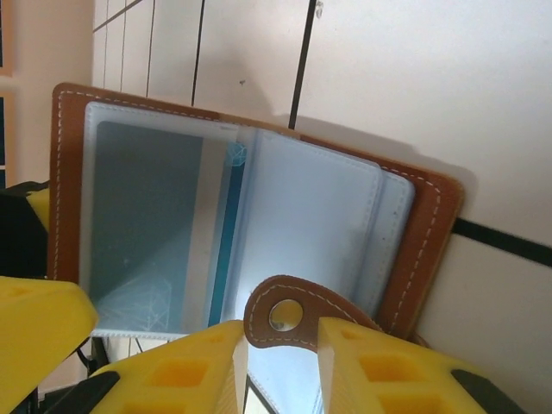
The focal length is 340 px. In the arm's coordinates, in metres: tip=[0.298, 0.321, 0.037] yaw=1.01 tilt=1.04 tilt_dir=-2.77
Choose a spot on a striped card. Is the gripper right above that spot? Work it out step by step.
Striped card: at (151, 216)
Going straight down, the gripper lands at: (283, 336)
Offset right in the picture ≈ -0.053 m
Offset up in the picture ≈ 0.036 m
Picture right, in the arm's axes = (cos(yaw), sin(yaw)) = (cos(1.01), sin(1.01)) = (0.532, 0.847)
Picture up, in the arm's axes = (-sin(yaw), cos(yaw)) = (-0.847, 0.532)
Move = offset right * picture right + offset up * picture up = -0.053 * (0.532, 0.847) + 0.036 * (-0.847, 0.532) = (-0.059, -0.026) m
Goal = tip + move = (0.298, 0.321) + (-0.059, -0.026) = (0.239, 0.295) m
Distance to move = sqrt((-0.059)^2 + (-0.026)^2) = 0.064 m
Lined up (within 0.02 m)? 0.064 >= 0.02, so no
